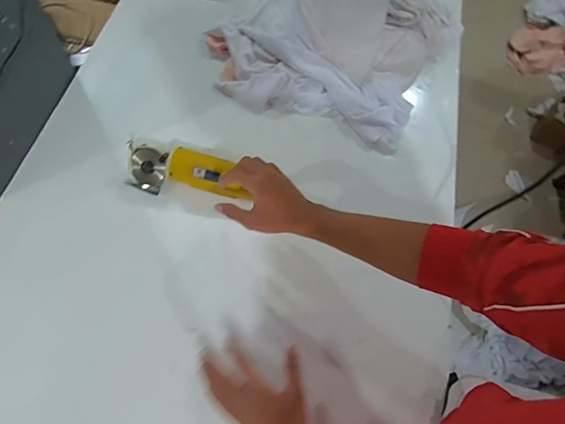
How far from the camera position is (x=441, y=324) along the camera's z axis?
634mm

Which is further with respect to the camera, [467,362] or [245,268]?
[245,268]

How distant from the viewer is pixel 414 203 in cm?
71.6

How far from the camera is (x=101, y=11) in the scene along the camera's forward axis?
973mm

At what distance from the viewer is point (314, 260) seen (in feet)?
2.135

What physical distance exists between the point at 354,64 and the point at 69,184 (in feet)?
1.934

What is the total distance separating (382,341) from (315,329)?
10.1 centimetres

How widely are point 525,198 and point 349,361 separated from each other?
1426mm

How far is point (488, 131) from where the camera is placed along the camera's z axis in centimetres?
182.6

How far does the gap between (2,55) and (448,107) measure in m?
0.821

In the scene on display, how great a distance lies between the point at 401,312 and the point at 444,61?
1.867 feet

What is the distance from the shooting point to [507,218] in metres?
1.650

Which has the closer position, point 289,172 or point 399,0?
point 289,172

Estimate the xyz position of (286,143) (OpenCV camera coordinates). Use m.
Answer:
(0.006, -0.130, 0.736)

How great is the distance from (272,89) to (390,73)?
0.247m

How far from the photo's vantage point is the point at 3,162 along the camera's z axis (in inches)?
24.28

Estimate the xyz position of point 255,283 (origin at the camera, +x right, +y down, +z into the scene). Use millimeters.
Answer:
(-46, 117, 641)

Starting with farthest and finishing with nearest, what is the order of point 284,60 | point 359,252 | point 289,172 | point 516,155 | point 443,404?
point 516,155, point 284,60, point 289,172, point 443,404, point 359,252

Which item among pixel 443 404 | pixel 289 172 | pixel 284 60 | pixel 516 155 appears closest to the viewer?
pixel 443 404

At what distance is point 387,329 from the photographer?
61.6 cm

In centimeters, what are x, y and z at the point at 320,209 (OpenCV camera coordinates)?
(5.0, -0.4, 54.0)

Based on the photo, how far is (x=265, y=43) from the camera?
0.828m

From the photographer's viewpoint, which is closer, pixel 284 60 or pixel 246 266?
pixel 246 266
